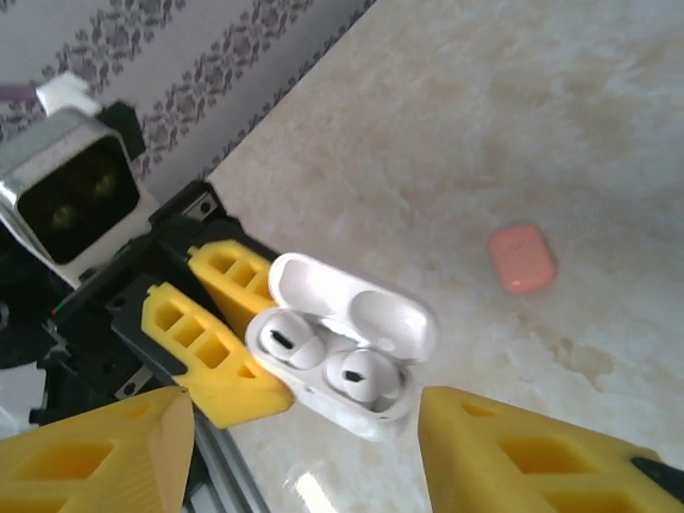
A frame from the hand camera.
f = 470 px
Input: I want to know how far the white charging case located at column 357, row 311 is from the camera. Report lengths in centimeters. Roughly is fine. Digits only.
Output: 15
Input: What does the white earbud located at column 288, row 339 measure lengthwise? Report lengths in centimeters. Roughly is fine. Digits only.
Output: 2
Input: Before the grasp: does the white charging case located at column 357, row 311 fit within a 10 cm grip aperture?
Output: yes
